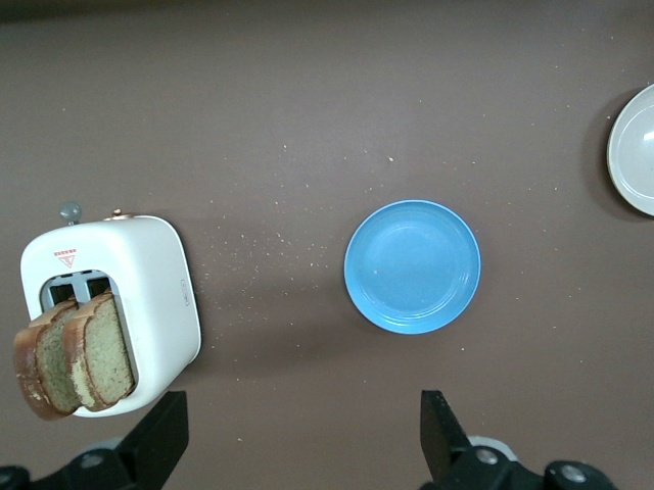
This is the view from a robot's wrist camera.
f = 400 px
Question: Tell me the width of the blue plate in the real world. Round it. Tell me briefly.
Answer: Looks like 8 in.

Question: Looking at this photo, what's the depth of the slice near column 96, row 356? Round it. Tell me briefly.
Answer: Roughly 15 in.

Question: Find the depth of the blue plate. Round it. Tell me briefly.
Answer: About 23 in.

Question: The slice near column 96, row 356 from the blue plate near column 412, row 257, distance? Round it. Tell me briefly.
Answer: Straight line: 16 in.

